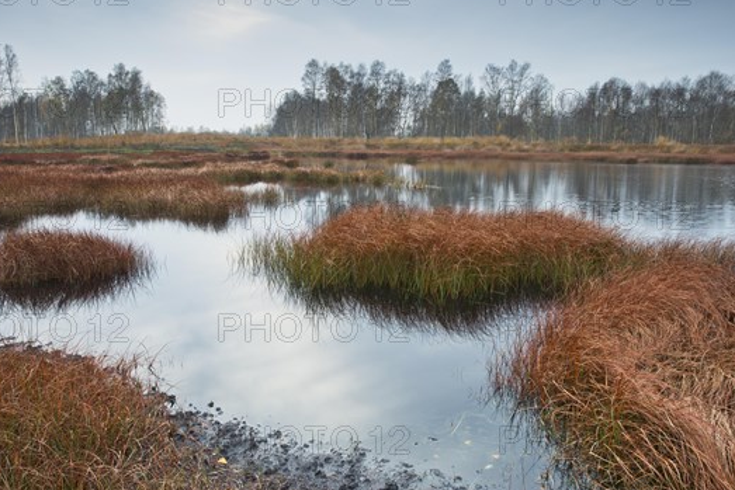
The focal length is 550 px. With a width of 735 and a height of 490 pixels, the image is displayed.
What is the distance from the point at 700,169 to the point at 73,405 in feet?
171

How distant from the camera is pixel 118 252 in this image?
11908mm

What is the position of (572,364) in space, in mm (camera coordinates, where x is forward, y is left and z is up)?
(5703, -2099, -1224)

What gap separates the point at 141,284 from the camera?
11.3 m

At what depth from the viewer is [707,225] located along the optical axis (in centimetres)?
1818

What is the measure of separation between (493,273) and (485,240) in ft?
2.09

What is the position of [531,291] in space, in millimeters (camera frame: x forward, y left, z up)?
(10110, -2979, -842)

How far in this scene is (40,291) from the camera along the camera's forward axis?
10054 mm

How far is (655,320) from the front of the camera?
6920mm

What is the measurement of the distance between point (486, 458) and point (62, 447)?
11.3 ft

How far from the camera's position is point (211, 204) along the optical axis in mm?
20173

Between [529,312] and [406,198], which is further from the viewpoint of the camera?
[406,198]

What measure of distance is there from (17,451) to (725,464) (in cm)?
495

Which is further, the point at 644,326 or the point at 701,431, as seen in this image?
the point at 644,326

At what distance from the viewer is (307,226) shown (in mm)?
14970

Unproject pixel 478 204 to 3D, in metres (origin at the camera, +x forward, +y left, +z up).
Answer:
(22.85, -4.54, 1.67)

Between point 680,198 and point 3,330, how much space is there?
2670 cm

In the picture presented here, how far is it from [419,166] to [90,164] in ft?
86.0

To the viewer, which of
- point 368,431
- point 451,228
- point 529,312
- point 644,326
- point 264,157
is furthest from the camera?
point 264,157

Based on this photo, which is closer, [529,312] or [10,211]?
[529,312]

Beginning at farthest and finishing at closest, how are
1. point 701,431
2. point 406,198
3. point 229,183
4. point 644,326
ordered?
point 229,183
point 406,198
point 644,326
point 701,431

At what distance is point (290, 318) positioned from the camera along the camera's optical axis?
9.35 metres

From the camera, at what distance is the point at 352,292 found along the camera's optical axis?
1029 centimetres
